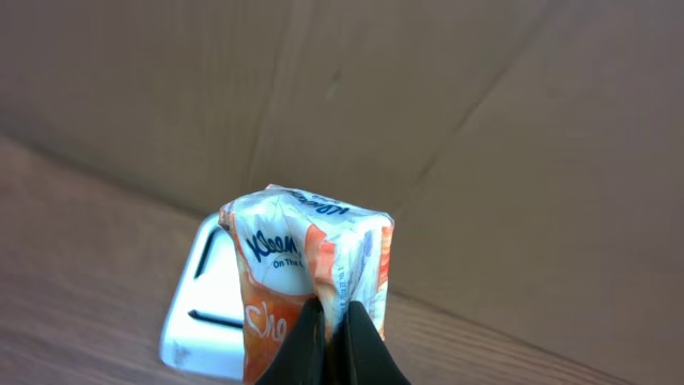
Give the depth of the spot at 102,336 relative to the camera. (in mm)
301 millimeters
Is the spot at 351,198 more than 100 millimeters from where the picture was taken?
Yes
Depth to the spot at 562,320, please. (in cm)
39 centimeters
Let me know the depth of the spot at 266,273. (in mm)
101 millimeters
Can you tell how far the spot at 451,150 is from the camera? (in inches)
11 inches
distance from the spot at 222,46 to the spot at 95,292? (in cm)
25 centimeters
